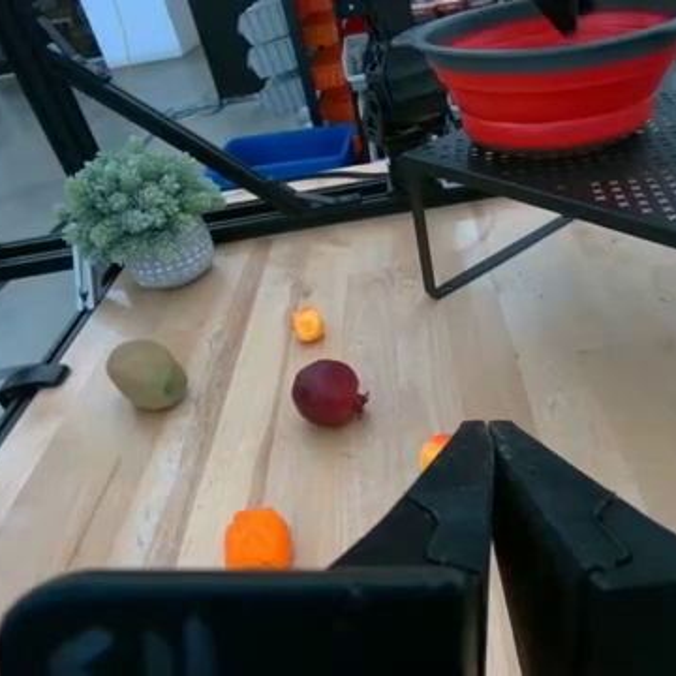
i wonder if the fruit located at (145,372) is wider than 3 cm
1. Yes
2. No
1.
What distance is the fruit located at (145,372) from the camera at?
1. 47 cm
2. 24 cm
1.
